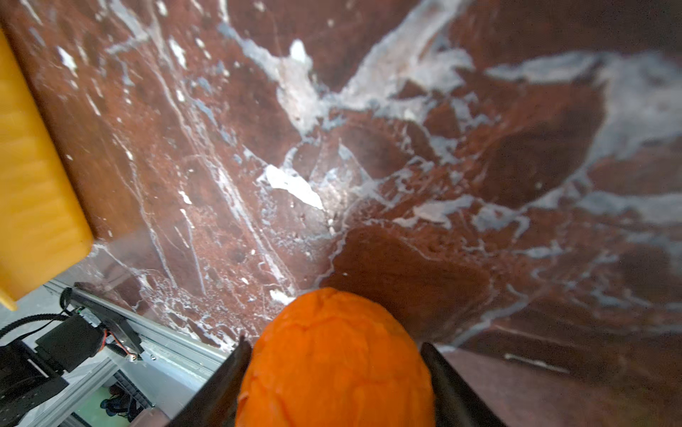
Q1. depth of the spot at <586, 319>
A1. 70 millimeters

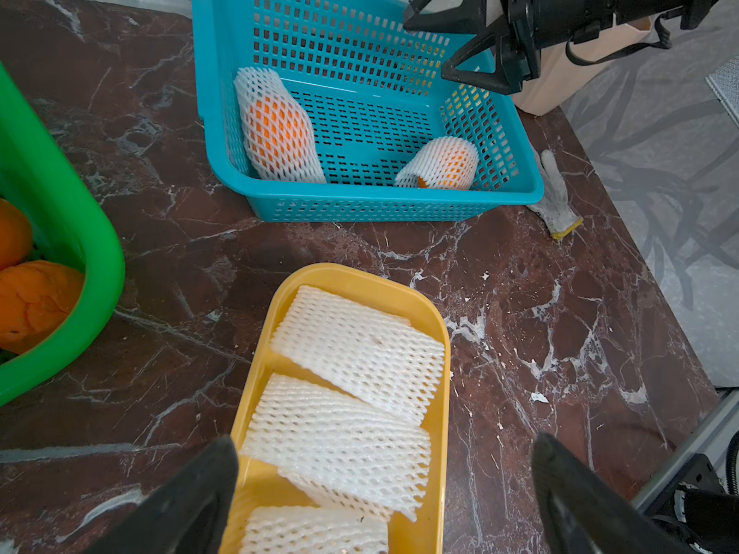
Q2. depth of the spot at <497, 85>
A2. 320 millimeters

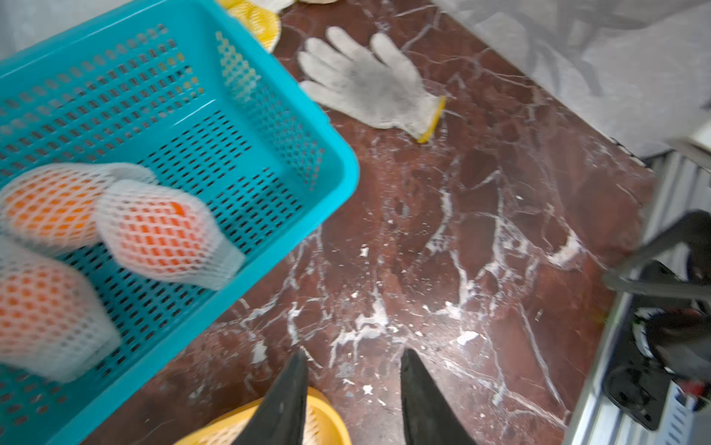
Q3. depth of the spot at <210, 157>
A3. 312 millimeters

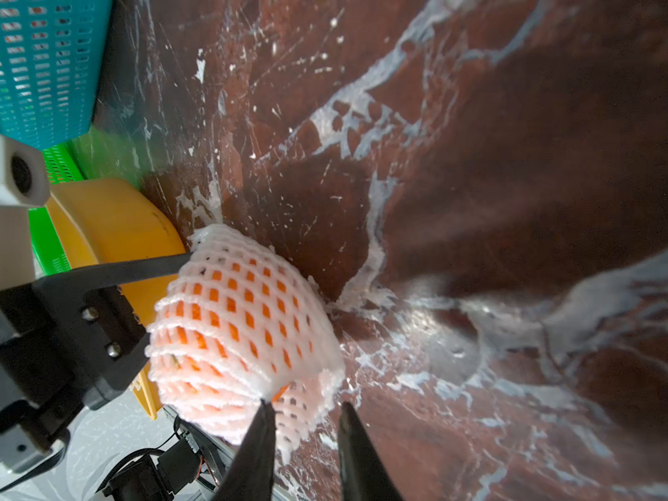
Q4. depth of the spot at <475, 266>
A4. 92 millimeters

